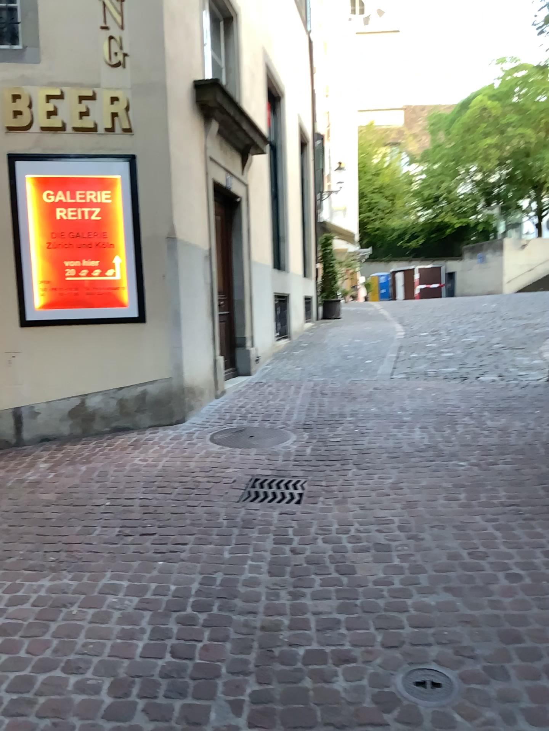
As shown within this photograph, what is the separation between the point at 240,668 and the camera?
2.08 meters

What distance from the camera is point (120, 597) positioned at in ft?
8.32

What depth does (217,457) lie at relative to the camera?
4.68 meters

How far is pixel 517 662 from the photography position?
6.70ft

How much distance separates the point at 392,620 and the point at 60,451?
3.45 m

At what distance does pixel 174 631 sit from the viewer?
7.52ft

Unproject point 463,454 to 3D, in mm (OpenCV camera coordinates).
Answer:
(1343, 684, 4312)

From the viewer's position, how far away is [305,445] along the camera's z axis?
15.9 feet

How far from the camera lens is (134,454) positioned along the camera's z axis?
4.80 metres

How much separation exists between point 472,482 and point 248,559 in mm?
1603

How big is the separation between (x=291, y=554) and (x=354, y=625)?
676mm

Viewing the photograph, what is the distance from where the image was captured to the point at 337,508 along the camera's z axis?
11.5ft

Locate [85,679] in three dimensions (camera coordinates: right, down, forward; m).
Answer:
(-0.62, 1.06, 2.01)

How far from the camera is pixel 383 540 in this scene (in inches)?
120

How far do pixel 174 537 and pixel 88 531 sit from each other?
48 centimetres

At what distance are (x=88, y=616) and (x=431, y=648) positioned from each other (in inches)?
51.0

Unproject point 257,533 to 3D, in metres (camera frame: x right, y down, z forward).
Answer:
(-0.08, 0.92, 3.19)
